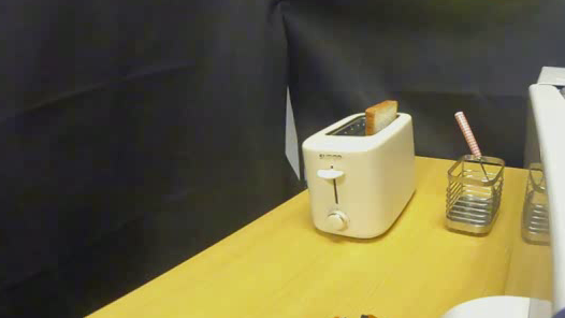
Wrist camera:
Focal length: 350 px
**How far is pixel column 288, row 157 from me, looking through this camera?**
The camera is 43.0 inches from pixel column 288, row 157.

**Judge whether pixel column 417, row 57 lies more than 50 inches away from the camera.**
No

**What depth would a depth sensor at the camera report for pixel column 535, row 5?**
It's about 20.2 inches away.

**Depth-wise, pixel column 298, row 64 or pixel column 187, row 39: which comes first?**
Pixel column 187, row 39, by the look of it.

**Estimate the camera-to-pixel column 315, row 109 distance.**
About 40.2 inches.

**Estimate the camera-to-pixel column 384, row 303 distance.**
It's roughly 14.2 inches from the lens.

